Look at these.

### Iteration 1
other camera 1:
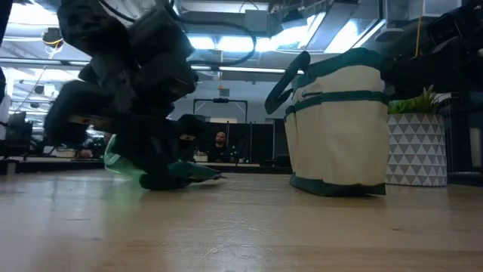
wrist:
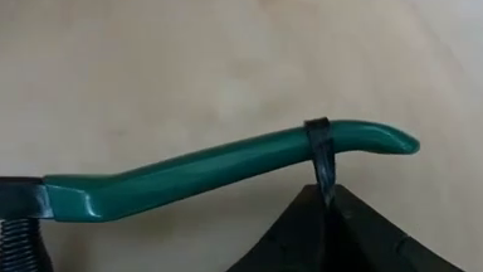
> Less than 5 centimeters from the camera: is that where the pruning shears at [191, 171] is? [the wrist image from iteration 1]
No.

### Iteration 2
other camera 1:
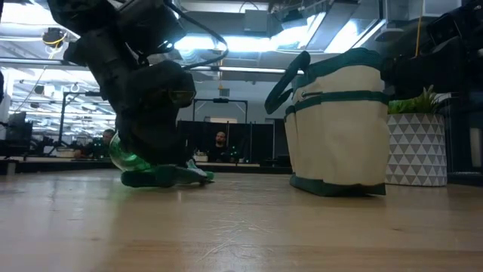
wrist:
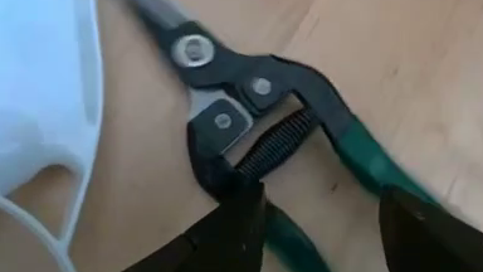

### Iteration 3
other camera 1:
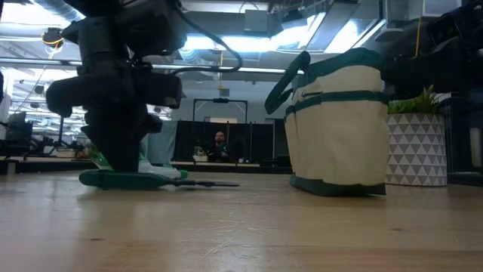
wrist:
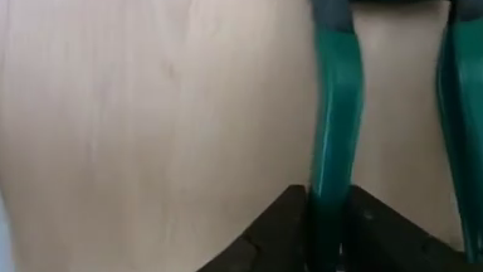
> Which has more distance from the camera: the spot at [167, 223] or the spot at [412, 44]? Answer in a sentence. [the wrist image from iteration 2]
The spot at [412, 44], it's more distant.
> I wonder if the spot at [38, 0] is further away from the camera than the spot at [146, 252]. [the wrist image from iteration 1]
Yes.
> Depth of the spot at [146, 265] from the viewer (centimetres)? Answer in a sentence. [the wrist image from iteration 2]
I'd estimate 6.5 centimeters.
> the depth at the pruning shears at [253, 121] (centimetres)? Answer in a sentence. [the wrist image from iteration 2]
I'd say 11.7 centimeters.
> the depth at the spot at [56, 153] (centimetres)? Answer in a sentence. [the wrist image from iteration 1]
The spot at [56, 153] sits about 12.7 centimeters away.
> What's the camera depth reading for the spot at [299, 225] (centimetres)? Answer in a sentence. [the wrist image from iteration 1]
Its depth is about 7.9 centimeters.
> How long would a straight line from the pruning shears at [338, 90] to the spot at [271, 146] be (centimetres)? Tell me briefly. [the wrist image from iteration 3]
Straight line: 2.8 centimeters.
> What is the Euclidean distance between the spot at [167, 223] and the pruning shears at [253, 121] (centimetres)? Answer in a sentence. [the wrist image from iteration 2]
My estimate is 3.6 centimeters.
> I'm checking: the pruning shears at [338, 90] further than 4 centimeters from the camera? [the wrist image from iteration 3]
Yes.
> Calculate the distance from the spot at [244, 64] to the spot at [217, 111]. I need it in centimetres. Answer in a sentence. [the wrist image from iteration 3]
I get 1.5 centimeters.
